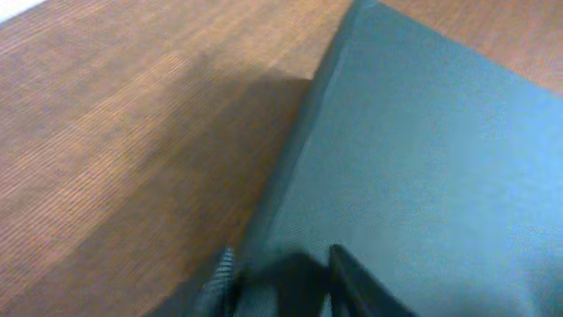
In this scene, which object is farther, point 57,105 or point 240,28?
point 240,28

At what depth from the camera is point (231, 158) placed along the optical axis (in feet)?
0.633

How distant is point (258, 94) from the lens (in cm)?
21.4

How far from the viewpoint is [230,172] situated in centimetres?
19.0

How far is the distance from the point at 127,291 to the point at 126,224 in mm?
37

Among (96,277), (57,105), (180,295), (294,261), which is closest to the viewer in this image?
(180,295)

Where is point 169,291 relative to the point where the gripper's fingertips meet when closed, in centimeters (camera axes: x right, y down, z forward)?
(-6.3, 4.1, 6.5)

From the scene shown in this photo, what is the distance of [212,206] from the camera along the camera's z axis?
0.592ft

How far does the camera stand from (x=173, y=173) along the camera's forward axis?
0.182 meters

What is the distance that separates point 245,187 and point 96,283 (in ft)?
0.322

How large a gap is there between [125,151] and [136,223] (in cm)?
4.6

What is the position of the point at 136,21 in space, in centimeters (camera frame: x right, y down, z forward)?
(-10.8, -10.2, 21.1)

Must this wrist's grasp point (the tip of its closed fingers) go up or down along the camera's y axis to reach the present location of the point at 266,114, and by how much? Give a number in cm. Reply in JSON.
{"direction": "up", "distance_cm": 6.6}

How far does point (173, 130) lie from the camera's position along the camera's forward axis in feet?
0.625

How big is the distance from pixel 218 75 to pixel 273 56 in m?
0.048

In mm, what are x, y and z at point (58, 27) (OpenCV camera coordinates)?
(-155, -91, 196)

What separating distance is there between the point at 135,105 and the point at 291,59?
0.400 feet

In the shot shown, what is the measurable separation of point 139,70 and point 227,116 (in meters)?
0.069

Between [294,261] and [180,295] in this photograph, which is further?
[294,261]

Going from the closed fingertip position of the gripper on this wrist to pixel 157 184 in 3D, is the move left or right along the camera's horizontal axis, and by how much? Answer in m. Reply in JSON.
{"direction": "left", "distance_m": 0.076}

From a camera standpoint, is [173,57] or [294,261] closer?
[294,261]

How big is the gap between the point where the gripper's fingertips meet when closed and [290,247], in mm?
7

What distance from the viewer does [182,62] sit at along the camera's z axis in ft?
0.684

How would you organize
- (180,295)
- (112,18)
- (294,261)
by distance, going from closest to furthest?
(180,295), (294,261), (112,18)

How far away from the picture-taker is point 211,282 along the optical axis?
69 mm

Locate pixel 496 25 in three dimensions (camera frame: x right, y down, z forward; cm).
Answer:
(23.5, -14.6, 30.9)

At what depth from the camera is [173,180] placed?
18.0 cm
